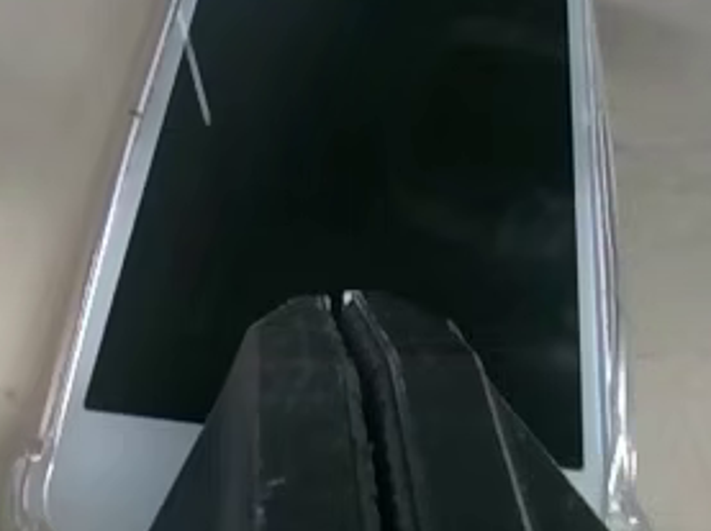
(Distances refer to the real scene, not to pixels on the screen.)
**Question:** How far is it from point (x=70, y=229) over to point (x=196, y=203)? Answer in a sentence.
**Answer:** The actual distance between point (x=70, y=229) and point (x=196, y=203) is close to 1.6cm.

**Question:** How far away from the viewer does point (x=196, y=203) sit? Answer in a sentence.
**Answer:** Point (x=196, y=203) is at a depth of 12.0cm.

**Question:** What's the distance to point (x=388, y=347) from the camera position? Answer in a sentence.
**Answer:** The distance between the lens and point (x=388, y=347) is 7.8cm.

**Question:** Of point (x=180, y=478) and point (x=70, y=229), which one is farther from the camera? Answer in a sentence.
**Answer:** Between point (x=70, y=229) and point (x=180, y=478), the one lying at greater depth is point (x=70, y=229).

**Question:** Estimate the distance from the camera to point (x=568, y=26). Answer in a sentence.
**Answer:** Seen from the camera, point (x=568, y=26) lies at a depth of 14.2cm.

